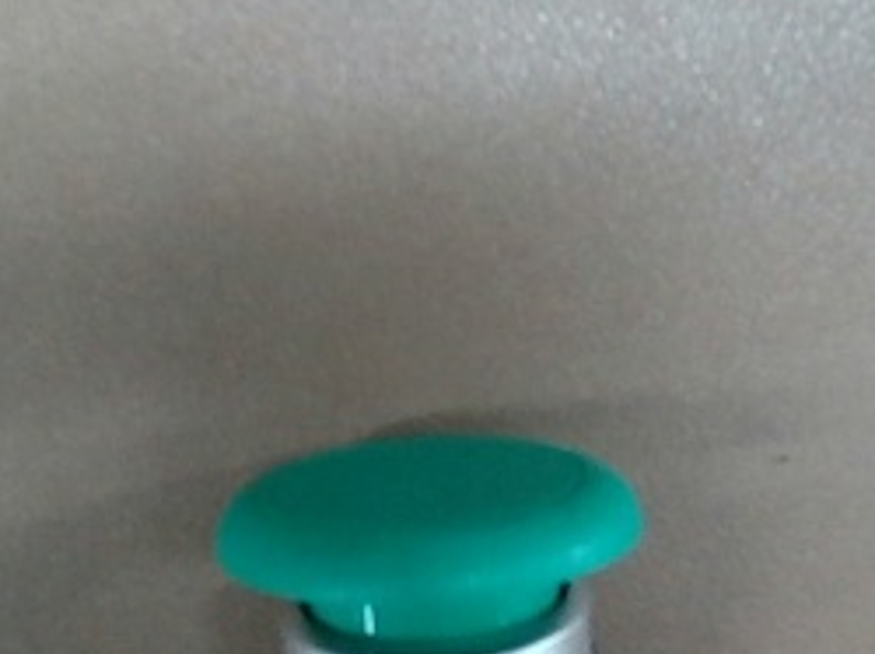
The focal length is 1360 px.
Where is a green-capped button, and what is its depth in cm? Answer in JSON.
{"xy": [432, 540], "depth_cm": 12.6}
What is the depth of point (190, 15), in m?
0.132
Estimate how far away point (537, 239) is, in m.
0.141
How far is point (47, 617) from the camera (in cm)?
14.8
